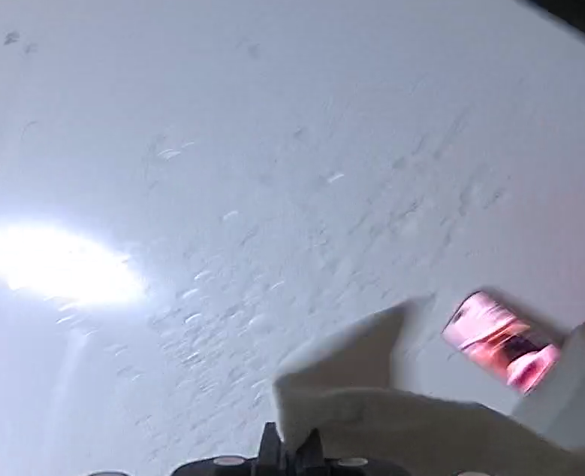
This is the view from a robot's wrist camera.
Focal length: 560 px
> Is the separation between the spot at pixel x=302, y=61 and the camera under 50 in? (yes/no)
Yes.
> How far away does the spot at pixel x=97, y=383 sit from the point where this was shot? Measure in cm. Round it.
94 cm.
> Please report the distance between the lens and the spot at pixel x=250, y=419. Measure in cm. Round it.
89 cm.
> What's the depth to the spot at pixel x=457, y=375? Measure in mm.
788 mm.
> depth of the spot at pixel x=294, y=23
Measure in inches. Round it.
31 in.
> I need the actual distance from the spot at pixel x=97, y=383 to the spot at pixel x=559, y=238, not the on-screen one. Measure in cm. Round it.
80 cm.
